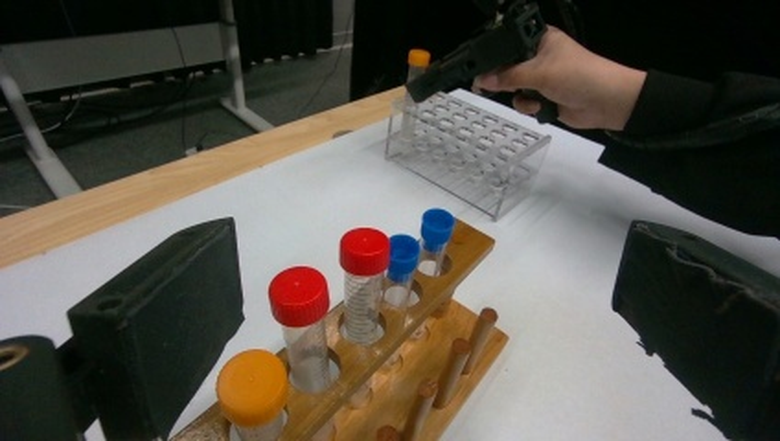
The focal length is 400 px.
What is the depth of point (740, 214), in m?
0.339
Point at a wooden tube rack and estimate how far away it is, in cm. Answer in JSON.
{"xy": [313, 408], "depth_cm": 15.8}
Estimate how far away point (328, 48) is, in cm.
261.3
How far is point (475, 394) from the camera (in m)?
0.260
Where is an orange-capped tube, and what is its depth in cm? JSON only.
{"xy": [252, 386], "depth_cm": 12.8}
